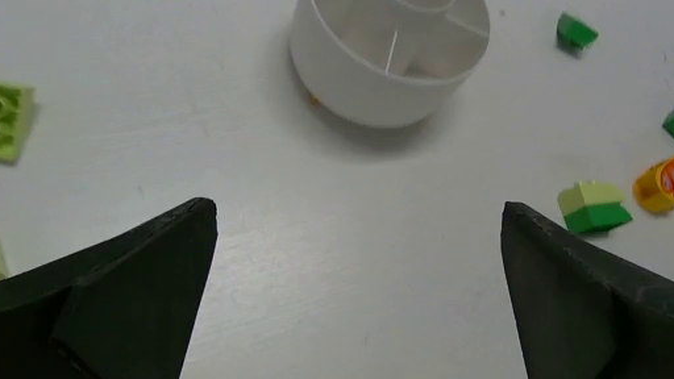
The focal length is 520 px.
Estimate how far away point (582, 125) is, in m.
0.534
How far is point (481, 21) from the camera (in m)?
0.418
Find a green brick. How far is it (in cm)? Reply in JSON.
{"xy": [575, 34], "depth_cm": 55.5}
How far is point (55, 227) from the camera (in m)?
0.329
